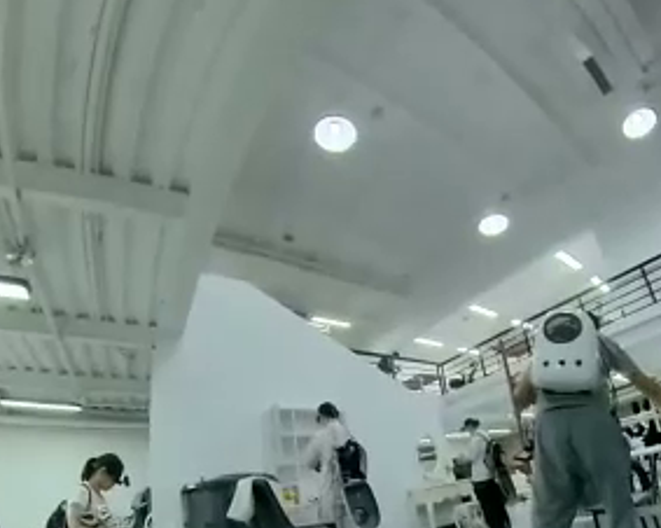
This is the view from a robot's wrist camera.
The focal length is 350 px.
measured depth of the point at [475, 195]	608 cm
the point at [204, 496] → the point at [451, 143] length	545 cm
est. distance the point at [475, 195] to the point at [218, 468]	567 cm
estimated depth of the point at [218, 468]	303 cm
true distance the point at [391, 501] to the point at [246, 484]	281 cm
